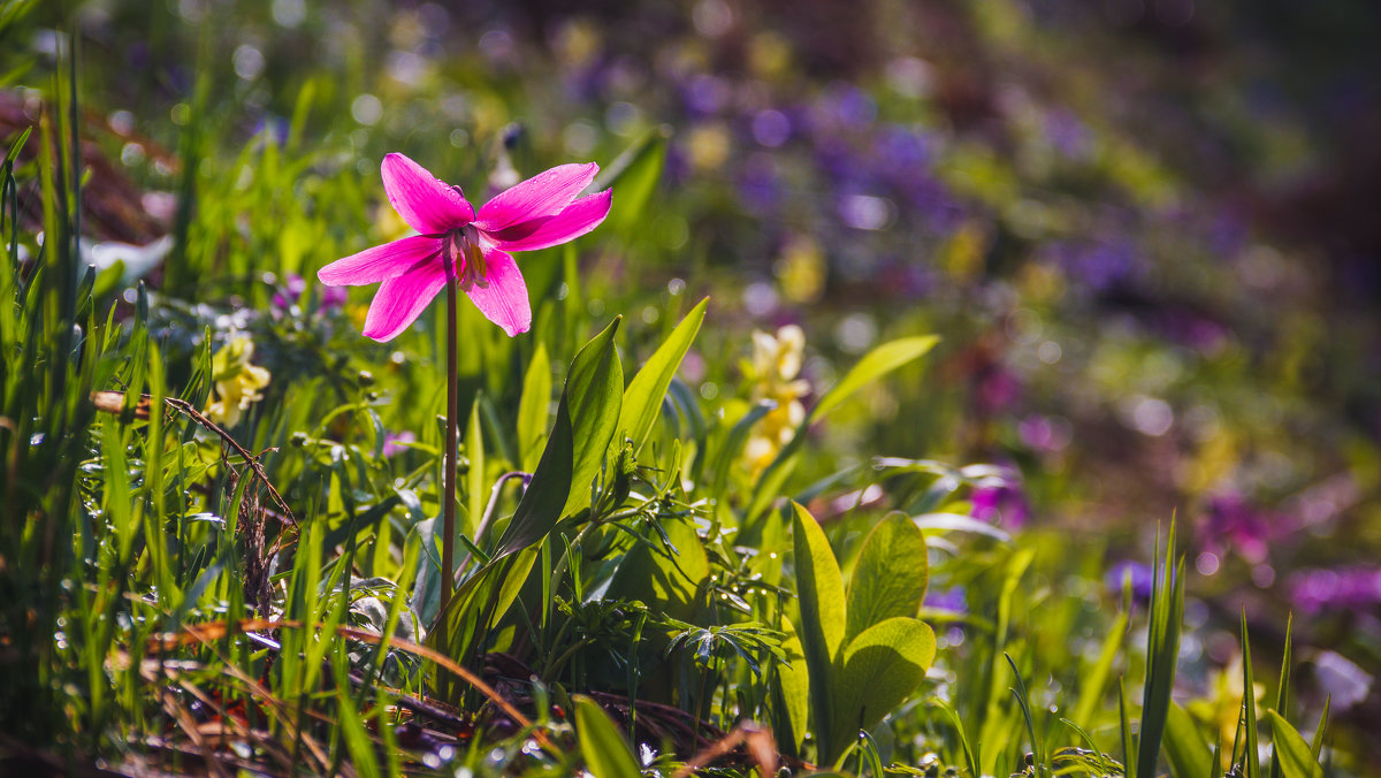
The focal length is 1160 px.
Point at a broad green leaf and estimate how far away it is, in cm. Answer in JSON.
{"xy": [819, 617], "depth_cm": 29.6}
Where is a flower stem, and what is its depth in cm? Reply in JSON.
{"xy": [450, 440], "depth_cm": 25.4}
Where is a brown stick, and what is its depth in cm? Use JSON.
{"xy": [200, 419], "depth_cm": 26.0}
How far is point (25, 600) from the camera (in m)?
0.213
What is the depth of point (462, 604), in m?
0.269
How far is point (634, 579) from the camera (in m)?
0.298
